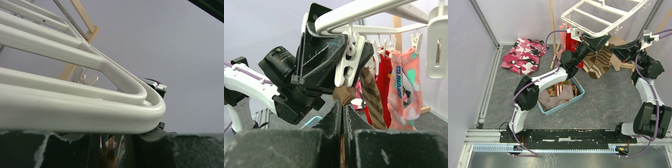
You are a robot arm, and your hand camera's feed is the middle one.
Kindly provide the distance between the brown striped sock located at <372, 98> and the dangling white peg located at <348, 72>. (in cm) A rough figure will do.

That's roughly 9 cm.

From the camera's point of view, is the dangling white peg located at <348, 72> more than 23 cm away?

No

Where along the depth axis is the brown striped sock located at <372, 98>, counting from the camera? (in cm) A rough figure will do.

The brown striped sock located at <372, 98> sits about 23 cm away.

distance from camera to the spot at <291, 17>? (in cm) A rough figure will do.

Roughly 83 cm.

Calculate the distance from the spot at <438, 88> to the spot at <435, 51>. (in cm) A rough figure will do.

It comes to 60 cm.

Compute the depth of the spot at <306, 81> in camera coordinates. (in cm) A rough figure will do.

About 18 cm.

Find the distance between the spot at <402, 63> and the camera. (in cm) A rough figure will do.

I'd say 39 cm.

